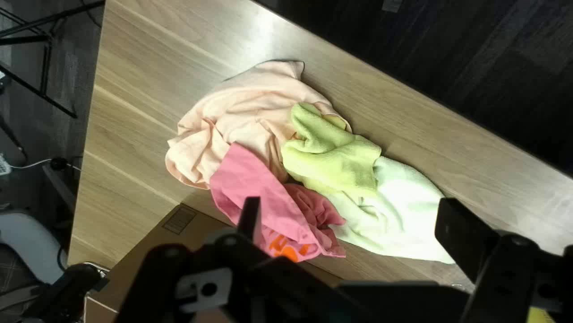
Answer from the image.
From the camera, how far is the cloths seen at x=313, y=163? 49.6 centimetres
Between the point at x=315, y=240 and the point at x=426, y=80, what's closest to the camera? the point at x=315, y=240
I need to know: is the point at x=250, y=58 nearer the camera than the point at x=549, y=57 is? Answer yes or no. yes
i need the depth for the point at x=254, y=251 11.0 centimetres
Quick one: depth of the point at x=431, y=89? 114.9 centimetres
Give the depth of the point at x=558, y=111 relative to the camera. 107.1 centimetres
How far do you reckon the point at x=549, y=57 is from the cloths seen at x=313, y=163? 98.8 centimetres
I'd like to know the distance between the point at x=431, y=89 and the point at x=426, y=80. 3.6 centimetres
